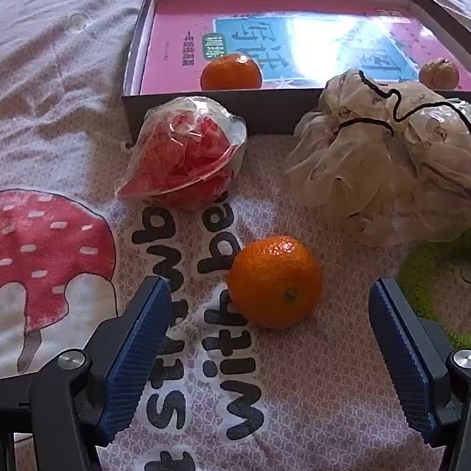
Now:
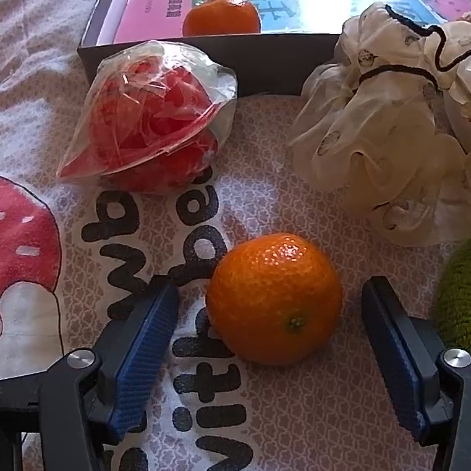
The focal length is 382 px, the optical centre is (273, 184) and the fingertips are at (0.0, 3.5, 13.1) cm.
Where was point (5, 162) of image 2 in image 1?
[59, 184]
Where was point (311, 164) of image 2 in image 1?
[303, 187]
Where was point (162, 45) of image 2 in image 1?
[193, 101]
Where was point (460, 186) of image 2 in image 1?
[410, 203]
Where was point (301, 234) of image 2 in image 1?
[294, 237]
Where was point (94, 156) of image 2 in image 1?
[149, 181]
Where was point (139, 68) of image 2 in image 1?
[180, 119]
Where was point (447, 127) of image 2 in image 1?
[400, 160]
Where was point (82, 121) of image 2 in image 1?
[138, 155]
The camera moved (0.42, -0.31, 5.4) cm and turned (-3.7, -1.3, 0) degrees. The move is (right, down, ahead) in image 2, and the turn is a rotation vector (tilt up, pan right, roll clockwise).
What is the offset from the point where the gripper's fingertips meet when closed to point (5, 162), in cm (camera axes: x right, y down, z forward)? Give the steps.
Match in image 1: (59, 184)
Lens distortion: too large to triangulate
Depth ≈ 14.4 cm
Right of the camera ≈ -12.4 cm
Down from the camera ≈ -1.0 cm
From the fingertips = (right, down, depth) − fingertips = (-12.4, -1.0, 14.4) − (0.0, 3.5, 13.1) = (-12.4, -4.5, 1.3) cm
Is that point where the fingertips would close? no
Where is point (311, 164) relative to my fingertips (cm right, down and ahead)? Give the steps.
Match in image 1: (303, 187)
Lens distortion: small
Without the rotation = (303, 187) rotated by (3.7, 1.3, 0) degrees = (312, 162)
Disparity in y = 162 − 164 = -2 px, too small to triangulate
Depth ≈ 12.6 cm
Right of the camera = (x − centre x) × depth / focal length = (311 − 273) × 12.6 / 382 = 1.3 cm
Down from the camera = (y − centre y) × depth / focal length = (164 − 184) × 12.6 / 382 = -0.7 cm
From the fingertips = (right, down, depth) − fingertips = (1.3, -0.7, 12.6) − (0.0, 3.5, 13.1) = (1.3, -4.2, -0.5) cm
Is that point where the fingertips would close? no
